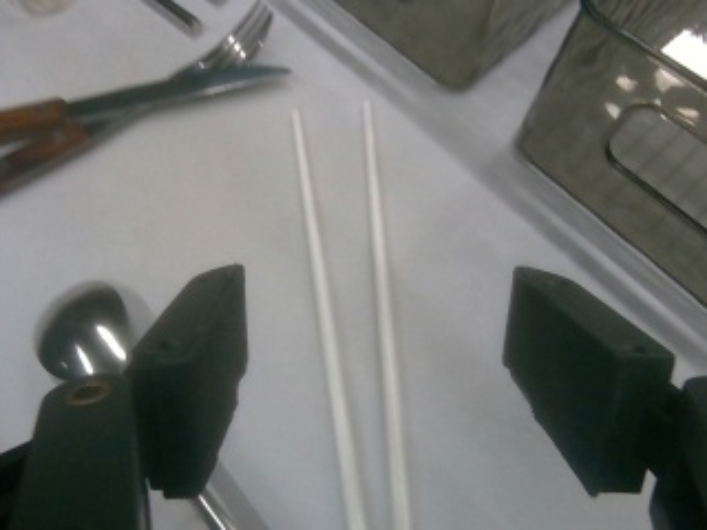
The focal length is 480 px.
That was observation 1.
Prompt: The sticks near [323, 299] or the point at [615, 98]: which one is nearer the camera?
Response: the point at [615, 98]

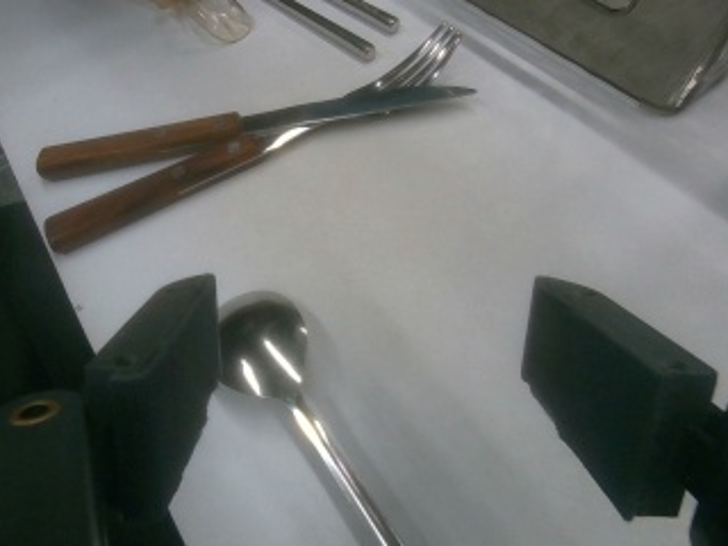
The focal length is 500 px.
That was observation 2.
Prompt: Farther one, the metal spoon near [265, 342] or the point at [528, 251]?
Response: the point at [528, 251]

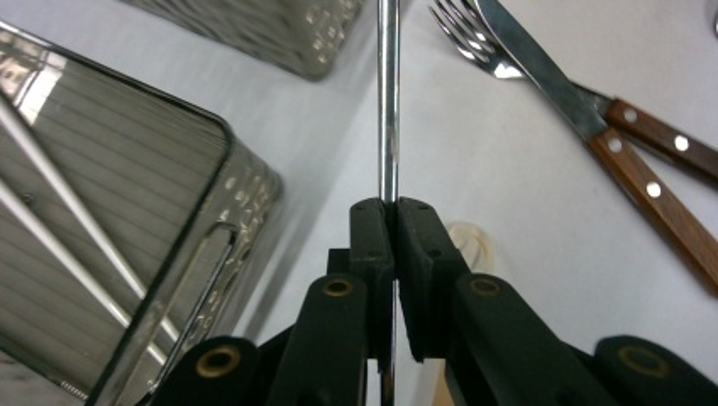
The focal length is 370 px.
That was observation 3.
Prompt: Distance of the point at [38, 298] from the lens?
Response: 0.199 metres

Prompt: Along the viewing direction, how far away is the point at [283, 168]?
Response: 0.202 metres

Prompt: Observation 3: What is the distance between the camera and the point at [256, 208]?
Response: 0.175 metres

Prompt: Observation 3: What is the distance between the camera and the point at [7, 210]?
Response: 0.207 metres

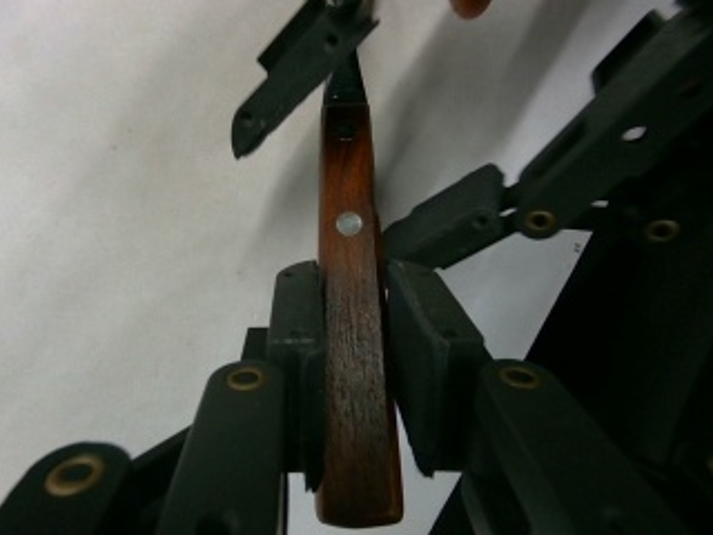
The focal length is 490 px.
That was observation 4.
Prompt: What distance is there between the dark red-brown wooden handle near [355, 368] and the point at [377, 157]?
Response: 0.090 metres

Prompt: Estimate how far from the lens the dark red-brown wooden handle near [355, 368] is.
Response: 0.083 metres

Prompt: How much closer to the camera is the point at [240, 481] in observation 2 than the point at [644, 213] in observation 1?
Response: 0.034 metres

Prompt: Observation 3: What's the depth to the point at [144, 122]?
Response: 0.209 metres

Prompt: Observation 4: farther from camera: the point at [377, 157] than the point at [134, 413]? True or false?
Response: true

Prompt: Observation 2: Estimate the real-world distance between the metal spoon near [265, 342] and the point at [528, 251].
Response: 0.104 metres

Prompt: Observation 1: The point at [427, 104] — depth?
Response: 0.233 metres

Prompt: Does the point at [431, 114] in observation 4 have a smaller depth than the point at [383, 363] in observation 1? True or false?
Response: true

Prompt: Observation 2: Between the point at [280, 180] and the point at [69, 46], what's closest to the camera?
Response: the point at [280, 180]

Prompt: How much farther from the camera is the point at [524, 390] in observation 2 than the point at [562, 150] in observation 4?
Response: 0.058 metres

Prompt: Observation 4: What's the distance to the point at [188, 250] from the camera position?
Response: 0.144 metres

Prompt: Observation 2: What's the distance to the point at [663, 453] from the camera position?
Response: 0.072 metres

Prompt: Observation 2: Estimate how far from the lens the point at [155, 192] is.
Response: 0.205 metres

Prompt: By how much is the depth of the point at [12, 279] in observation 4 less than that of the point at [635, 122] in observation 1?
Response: 0.030 metres

